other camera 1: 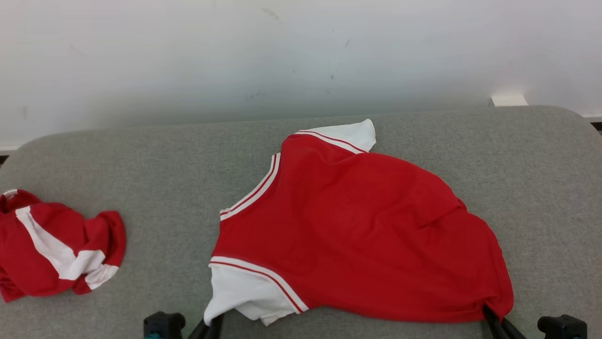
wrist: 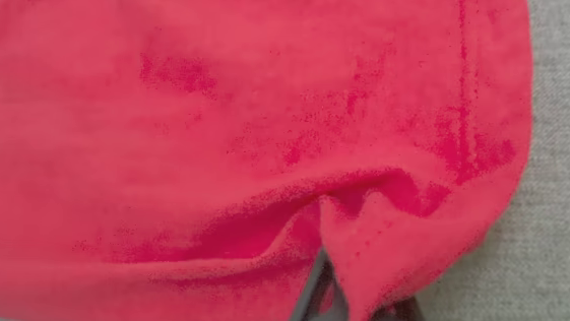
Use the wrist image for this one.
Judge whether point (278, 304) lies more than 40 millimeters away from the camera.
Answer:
Yes.
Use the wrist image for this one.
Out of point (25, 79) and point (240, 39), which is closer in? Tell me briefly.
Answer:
Point (240, 39), I think.
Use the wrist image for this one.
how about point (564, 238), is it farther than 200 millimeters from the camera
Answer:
No.
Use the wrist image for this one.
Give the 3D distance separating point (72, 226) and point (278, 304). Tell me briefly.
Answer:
I'd say 57 millimeters.
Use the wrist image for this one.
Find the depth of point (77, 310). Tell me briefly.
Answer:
About 121 millimeters from the camera.
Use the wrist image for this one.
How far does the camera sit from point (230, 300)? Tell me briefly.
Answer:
109 millimeters, roughly.
